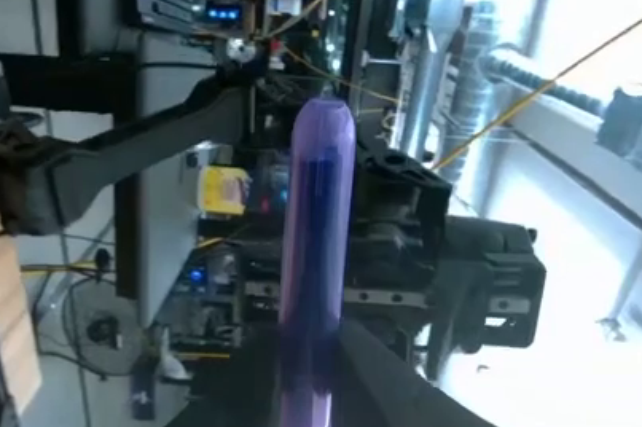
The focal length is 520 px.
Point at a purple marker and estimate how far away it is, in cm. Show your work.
Pixel: (311, 287)
Edges: (280, 290), (341, 295)
Size in the image = sqrt((341 - 280)^2 + (295 - 290)^2) = 61 px
Real size: about 1.1 cm
Depth = focal length * real size / size in the image = 520 * 1.1 / 61 = 9.4 cm
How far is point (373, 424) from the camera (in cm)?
7.2
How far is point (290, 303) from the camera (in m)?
0.09
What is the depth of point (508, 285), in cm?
29.5
